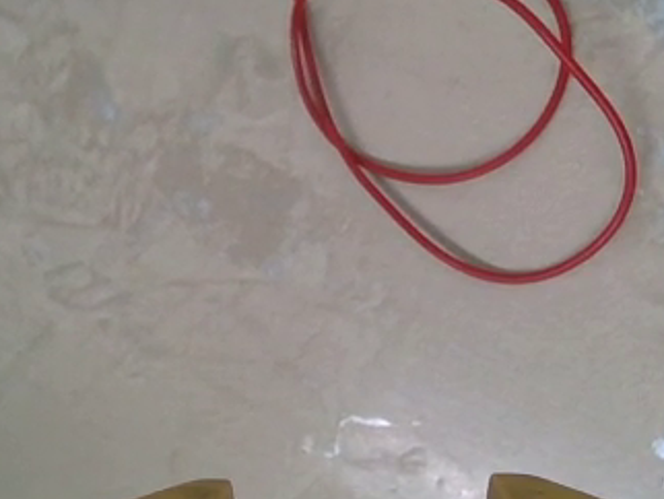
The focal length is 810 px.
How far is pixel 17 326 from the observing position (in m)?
0.38

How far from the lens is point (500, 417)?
0.872 feet

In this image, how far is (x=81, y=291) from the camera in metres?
0.36

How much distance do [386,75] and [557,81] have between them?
0.198 ft

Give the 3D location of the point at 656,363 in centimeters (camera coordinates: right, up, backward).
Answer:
(9.7, -3.4, -24.1)

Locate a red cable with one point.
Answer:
[526,275]

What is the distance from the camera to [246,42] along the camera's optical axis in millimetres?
309

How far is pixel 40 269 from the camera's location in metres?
0.37

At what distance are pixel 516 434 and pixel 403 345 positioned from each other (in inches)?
1.89

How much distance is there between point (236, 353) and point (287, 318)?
0.03 meters

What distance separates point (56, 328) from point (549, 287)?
0.22 m

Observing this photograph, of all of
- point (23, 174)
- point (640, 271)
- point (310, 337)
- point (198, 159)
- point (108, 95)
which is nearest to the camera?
point (640, 271)

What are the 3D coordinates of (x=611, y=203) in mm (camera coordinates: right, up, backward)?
(85, 14, -245)

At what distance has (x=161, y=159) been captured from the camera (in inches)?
13.06

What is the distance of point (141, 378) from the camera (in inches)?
13.45

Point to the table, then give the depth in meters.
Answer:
[13,44], 0.372 meters

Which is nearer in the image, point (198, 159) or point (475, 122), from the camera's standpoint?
point (475, 122)

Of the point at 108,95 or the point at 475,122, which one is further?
the point at 108,95

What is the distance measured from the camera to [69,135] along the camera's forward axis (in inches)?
14.06
